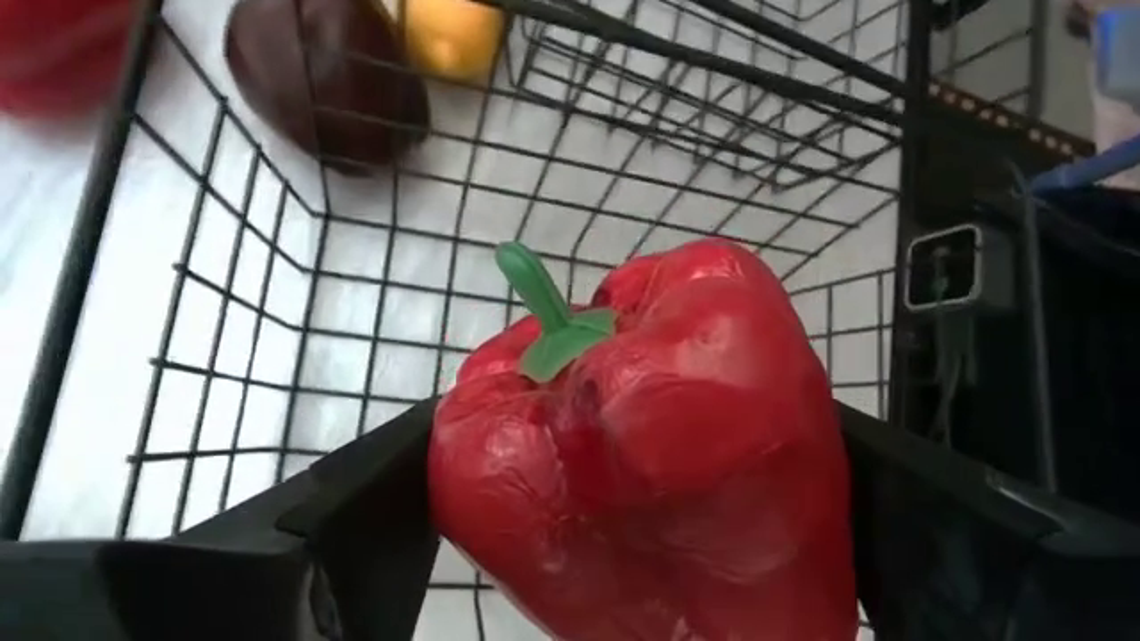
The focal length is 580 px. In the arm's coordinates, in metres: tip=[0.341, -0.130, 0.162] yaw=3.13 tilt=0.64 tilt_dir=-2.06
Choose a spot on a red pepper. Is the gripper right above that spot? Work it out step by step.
Red pepper: at (643, 444)
Going straight down, the gripper lands at: (629, 426)
Gap right in the picture: about -0.014 m (as if seen from straight overhead; perspective puts the point's pixel right of the landing spot)
Gap up in the picture: about -0.004 m
Picture right, in the arm's axes = (cos(yaw), sin(yaw)) = (cos(3.13), sin(3.13)) = (-1.000, 0.012)
Picture up, in the arm's axes = (-sin(yaw), cos(yaw)) = (-0.012, -1.000)
Move = gap right * picture right + gap up * picture up = -0.014 * (-1.000, 0.012) + (-0.004) * (-0.012, -1.000) = (0.014, 0.004) m
New position = tip + move = (0.341, -0.130) + (0.014, 0.004) = (0.355, -0.126) m
Distance to move = sqrt(0.014^2 + 0.004^2) = 0.015 m
Lined up (within 0.02 m)? 0.015 < 0.02, so yes
